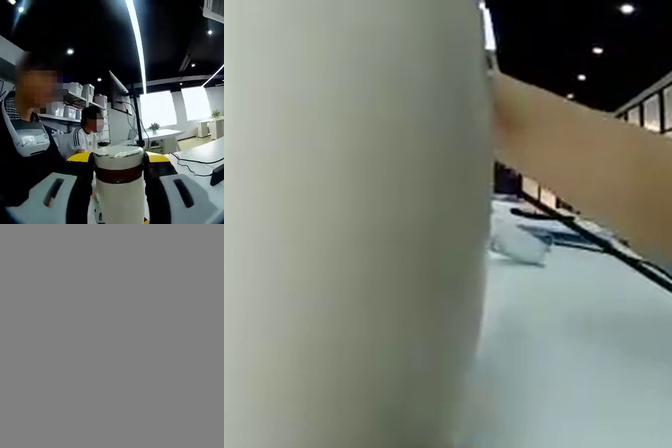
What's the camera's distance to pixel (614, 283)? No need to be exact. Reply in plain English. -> Looking through the camera, pixel (614, 283) is about 17 inches away.
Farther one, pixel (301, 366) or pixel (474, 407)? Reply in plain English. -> From the camera's viewpoint, the farther of pixel (301, 366) and pixel (474, 407) is pixel (474, 407).
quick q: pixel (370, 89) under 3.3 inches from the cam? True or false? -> True
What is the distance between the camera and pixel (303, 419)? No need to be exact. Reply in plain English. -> Pixel (303, 419) appears at a camera distance of 2 inches.
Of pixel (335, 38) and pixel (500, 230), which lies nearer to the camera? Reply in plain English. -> Between pixel (335, 38) and pixel (500, 230), the one more in the foreground is pixel (335, 38).
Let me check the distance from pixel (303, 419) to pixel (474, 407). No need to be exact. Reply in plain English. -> Straight-line distance, pixel (303, 419) to pixel (474, 407): 5 inches.
